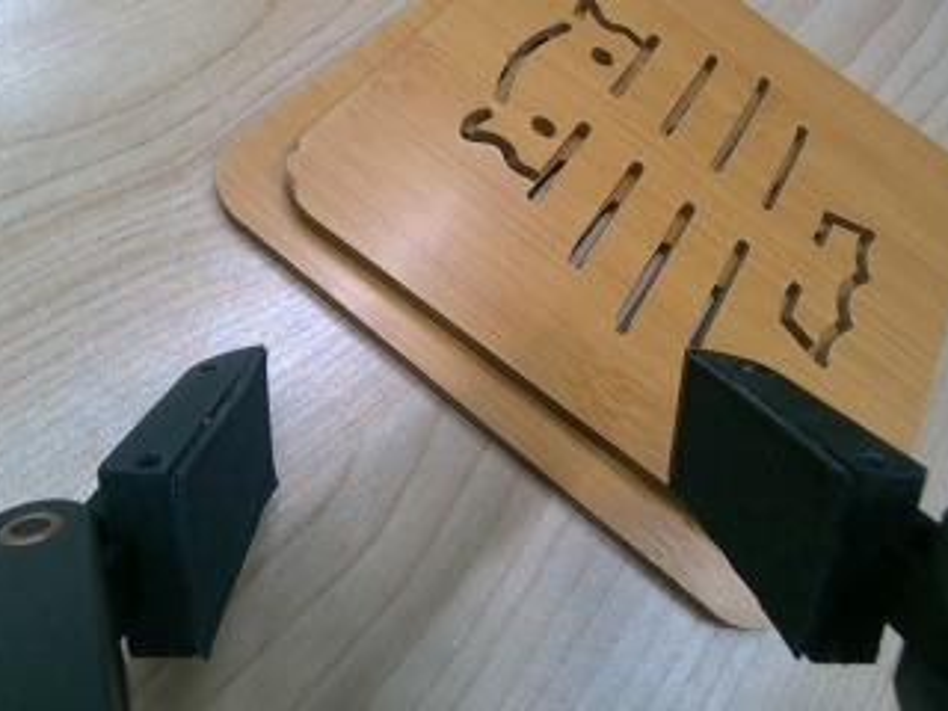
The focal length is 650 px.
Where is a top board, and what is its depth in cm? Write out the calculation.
Location: (602, 170)
Endpoints: (415, 38), (924, 406)
Size in pixels = √((924 − 415)² + (406 − 38)²) = 628 px
True size ≈ 14.0 cm
Depth = focal length × true size / size in pixels = 650 × 14.0 / 628 = 14.5 cm
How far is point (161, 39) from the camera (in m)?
0.136
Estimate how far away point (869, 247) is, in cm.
15.5
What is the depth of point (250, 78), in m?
0.138
